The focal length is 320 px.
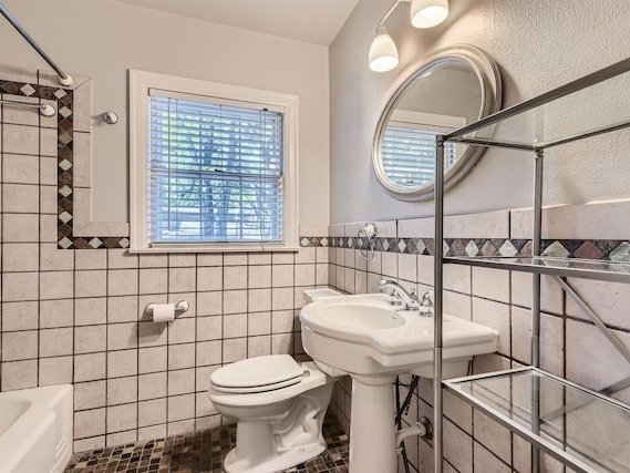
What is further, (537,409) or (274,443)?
(274,443)

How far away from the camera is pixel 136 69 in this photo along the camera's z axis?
1825mm

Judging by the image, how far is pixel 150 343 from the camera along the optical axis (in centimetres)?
184

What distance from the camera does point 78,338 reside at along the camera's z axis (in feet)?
5.74

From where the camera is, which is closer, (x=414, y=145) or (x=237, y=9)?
(x=414, y=145)

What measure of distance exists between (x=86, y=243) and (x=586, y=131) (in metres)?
2.10

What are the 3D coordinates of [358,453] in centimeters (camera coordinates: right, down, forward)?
(15, 72, 108)

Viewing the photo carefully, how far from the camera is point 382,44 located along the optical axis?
133 centimetres

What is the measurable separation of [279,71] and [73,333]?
1907 mm

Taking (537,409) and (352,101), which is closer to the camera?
(537,409)

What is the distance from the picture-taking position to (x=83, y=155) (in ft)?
5.73

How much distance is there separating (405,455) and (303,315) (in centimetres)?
75

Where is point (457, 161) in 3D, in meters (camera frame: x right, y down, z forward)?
(0.48, -0.25, 1.06)

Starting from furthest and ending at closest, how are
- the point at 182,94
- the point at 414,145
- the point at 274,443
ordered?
1. the point at 182,94
2. the point at 274,443
3. the point at 414,145

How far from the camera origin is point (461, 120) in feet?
3.60

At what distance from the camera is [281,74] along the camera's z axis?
2.10 m

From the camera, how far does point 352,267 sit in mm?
1824

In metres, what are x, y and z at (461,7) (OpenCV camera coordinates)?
(0.50, -0.78, 1.08)

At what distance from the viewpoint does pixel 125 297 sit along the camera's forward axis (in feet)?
5.93

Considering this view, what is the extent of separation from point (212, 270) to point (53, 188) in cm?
88

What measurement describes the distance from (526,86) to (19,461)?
197cm

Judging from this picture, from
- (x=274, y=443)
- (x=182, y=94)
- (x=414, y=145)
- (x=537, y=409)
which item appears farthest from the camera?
(x=182, y=94)

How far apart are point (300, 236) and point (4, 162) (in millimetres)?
1537
